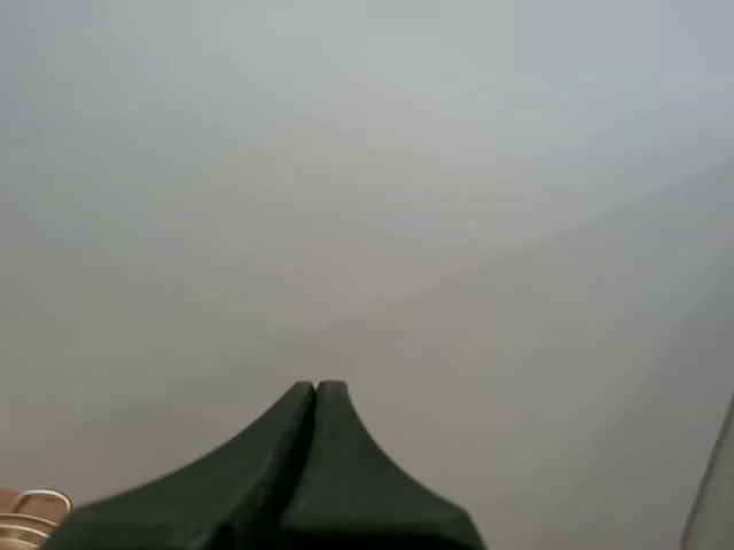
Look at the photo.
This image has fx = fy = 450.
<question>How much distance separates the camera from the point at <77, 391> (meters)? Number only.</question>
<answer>0.497</answer>
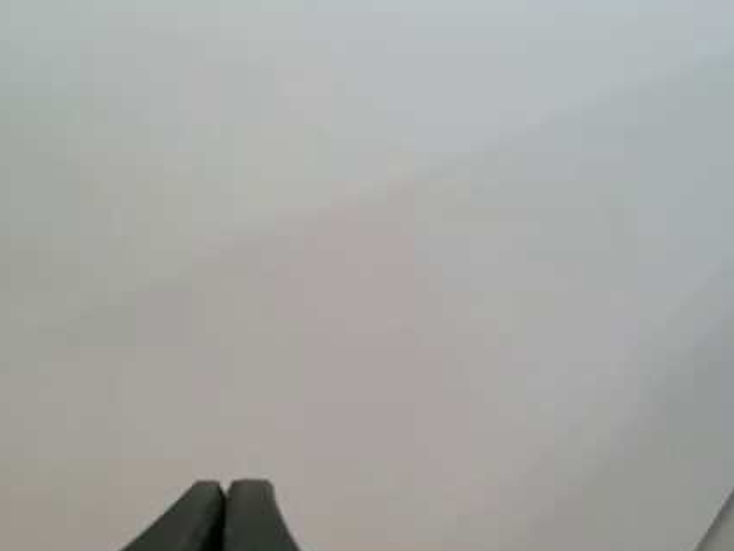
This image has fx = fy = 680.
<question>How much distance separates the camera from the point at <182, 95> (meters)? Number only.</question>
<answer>0.348</answer>
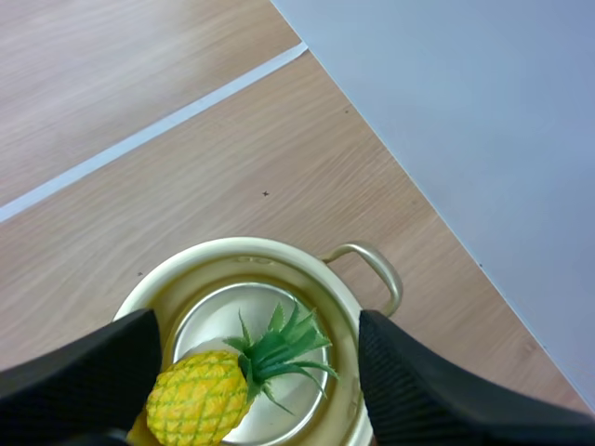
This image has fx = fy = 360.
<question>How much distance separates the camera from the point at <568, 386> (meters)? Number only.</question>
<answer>0.289</answer>
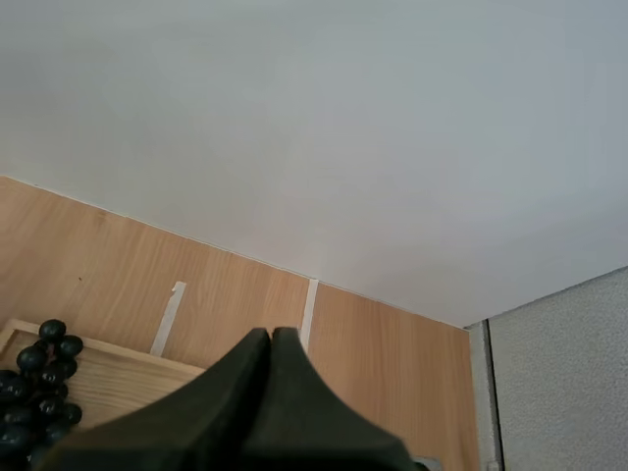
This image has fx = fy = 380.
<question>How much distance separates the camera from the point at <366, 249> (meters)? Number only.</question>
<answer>0.446</answer>
